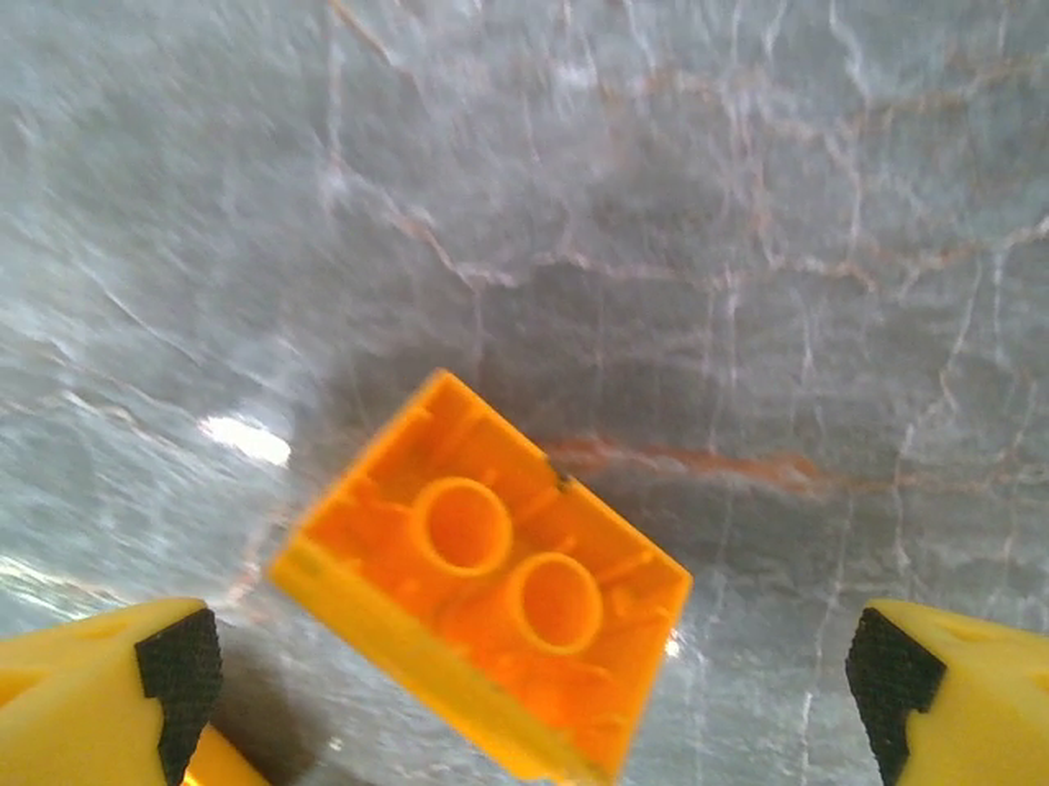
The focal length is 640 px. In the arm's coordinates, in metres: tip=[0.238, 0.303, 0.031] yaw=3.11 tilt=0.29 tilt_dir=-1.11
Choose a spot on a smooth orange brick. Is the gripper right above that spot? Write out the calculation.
Smooth orange brick: at (456, 539)
Going straight down, the gripper lands at: (546, 575)
Offset right in the picture: about -0.009 m
Offset up in the picture: about 0.017 m
Picture right, in the arm's axes = (cos(yaw), sin(yaw)) = (cos(3.11), sin(3.11)) = (-1.000, 0.032)
Picture up, in the arm's axes = (-sin(yaw), cos(yaw)) = (-0.032, -1.000)
Move = offset right * picture right + offset up * picture up = -0.009 * (-1.000, 0.032) + 0.017 * (-0.032, -1.000) = (0.008, -0.017) m
Target = tip + move = (0.238, 0.303) + (0.008, -0.017) = (0.246, 0.286) m
Length of the move = sqrt(0.008^2 + (-0.017)^2) = 0.019 m
Lined up (within 0.02 m)? 0.019 < 0.02, so yes
